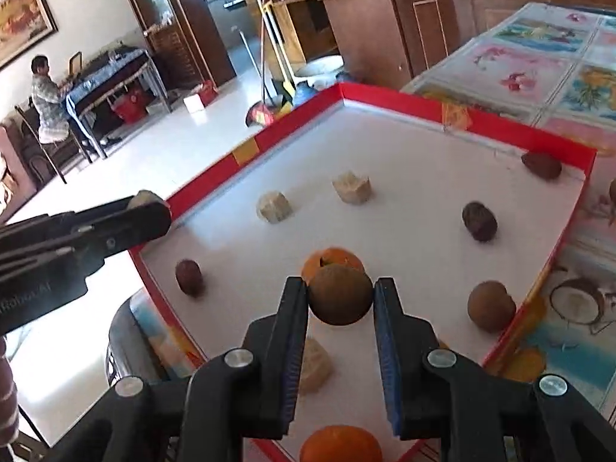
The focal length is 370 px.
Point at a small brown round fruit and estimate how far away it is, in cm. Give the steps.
Location: (338, 291)
Opposite edges: (340, 264), (340, 325)
Span in pixels = 325 - 264 = 61 px
Real span ~ 2.0 cm
Depth = focal length * real span / span in pixels = 370 * 2.0 / 61 = 12.1 cm
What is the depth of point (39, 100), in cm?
248.1
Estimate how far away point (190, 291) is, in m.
0.231
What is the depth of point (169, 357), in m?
0.206
